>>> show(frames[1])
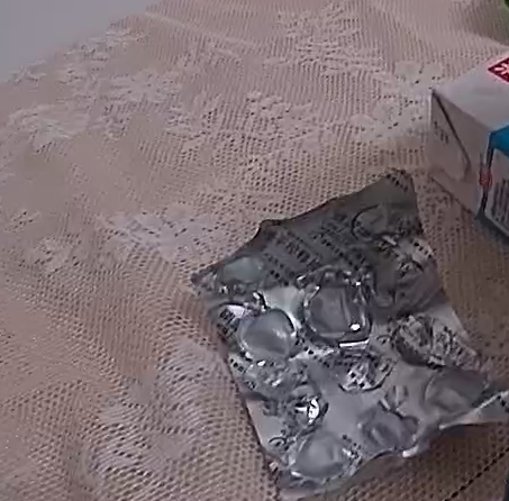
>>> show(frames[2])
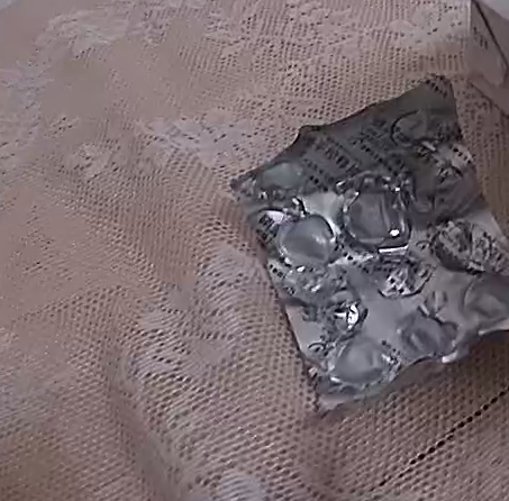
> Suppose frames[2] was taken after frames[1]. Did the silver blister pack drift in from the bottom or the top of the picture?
the bottom
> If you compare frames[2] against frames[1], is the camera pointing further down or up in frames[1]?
up
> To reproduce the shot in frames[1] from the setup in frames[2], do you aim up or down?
up
